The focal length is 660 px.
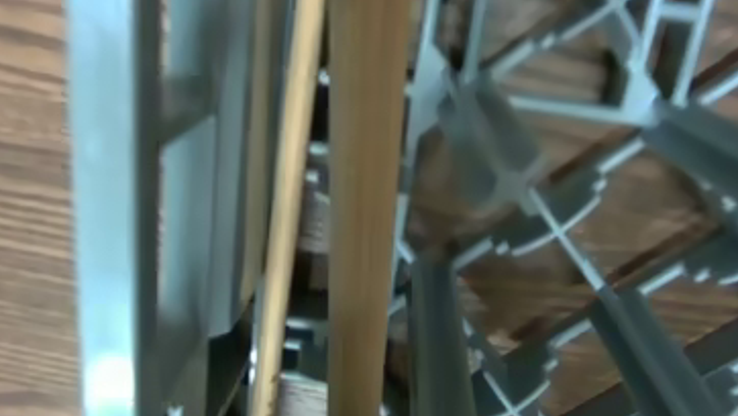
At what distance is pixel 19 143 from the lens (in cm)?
19.7

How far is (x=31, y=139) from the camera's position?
19.7 centimetres

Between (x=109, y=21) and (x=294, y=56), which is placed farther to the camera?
(x=294, y=56)

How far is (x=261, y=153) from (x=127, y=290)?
0.224 feet

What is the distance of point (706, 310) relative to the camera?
0.652 feet

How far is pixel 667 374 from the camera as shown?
0.487 feet

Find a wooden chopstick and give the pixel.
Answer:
[365, 186]

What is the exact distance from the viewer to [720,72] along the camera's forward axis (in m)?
0.174

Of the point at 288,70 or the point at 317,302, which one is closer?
the point at 288,70

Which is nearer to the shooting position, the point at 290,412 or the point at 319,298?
the point at 319,298

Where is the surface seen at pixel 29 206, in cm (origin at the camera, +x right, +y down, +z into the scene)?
(-10.7, 0.0, 20.4)

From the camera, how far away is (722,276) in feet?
0.553

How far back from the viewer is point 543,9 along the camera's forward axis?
6.68 inches

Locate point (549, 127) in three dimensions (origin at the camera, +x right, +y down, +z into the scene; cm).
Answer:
(4.9, -2.2, 18.2)

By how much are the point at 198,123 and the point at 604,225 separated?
0.414 ft

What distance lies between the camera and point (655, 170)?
187 millimetres

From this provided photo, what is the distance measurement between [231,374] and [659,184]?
130 mm

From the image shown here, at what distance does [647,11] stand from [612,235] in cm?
6.4
